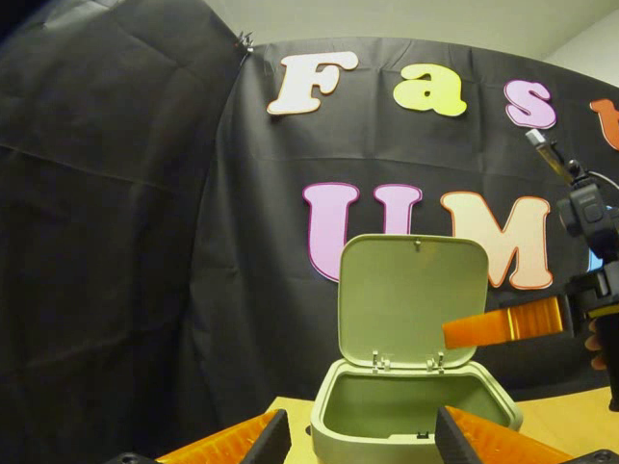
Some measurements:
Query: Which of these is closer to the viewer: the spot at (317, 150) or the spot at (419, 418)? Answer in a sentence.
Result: From the camera's viewpoint, the closer of the spot at (317, 150) and the spot at (419, 418) is the spot at (419, 418).
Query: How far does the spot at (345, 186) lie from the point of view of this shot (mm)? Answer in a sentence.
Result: Looking through the camera, the spot at (345, 186) is about 780 millimetres away.
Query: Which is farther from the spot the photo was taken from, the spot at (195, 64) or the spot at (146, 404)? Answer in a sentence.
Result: Of the spot at (195, 64) and the spot at (146, 404), the one with the larger depth is the spot at (195, 64).
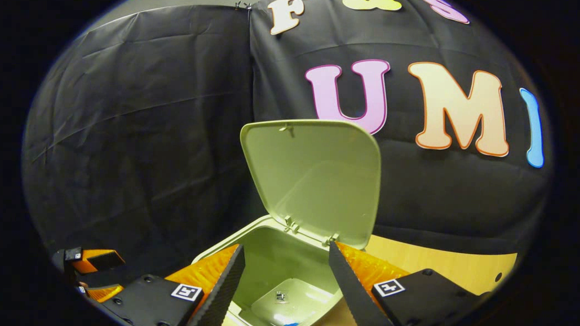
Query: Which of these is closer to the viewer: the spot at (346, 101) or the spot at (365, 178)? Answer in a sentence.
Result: From the camera's viewpoint, the closer of the spot at (346, 101) and the spot at (365, 178) is the spot at (365, 178).
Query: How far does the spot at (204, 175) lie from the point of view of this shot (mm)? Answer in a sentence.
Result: Looking through the camera, the spot at (204, 175) is about 797 millimetres away.
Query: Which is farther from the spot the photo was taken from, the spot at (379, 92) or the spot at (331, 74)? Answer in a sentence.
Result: Of the spot at (379, 92) and the spot at (331, 74), the one with the larger depth is the spot at (331, 74).
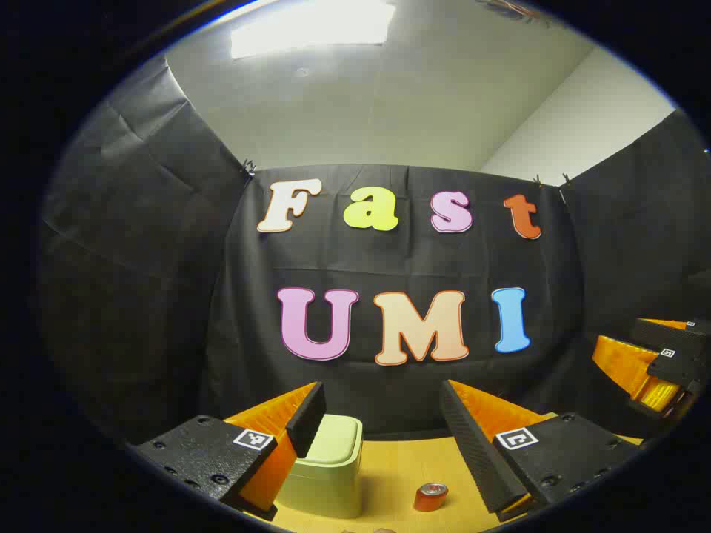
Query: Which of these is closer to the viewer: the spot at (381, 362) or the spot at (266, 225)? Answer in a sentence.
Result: From the camera's viewpoint, the closer of the spot at (381, 362) and the spot at (266, 225) is the spot at (381, 362).
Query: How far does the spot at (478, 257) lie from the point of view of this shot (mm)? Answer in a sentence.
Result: Looking through the camera, the spot at (478, 257) is about 810 millimetres away.
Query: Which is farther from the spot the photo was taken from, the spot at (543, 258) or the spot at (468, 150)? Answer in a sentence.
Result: Of the spot at (543, 258) and the spot at (468, 150), the one with the larger depth is the spot at (468, 150).
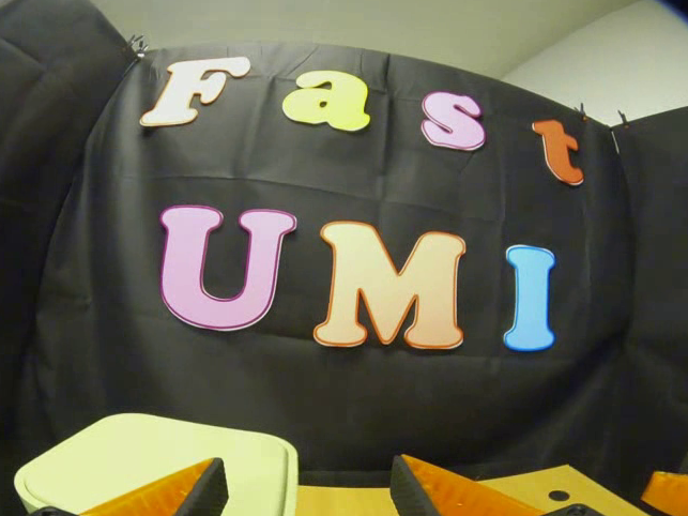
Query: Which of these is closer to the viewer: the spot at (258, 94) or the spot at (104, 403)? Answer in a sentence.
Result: From the camera's viewpoint, the closer of the spot at (258, 94) and the spot at (104, 403) is the spot at (104, 403).
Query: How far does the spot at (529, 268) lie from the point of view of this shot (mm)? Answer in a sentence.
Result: Looking through the camera, the spot at (529, 268) is about 728 millimetres away.
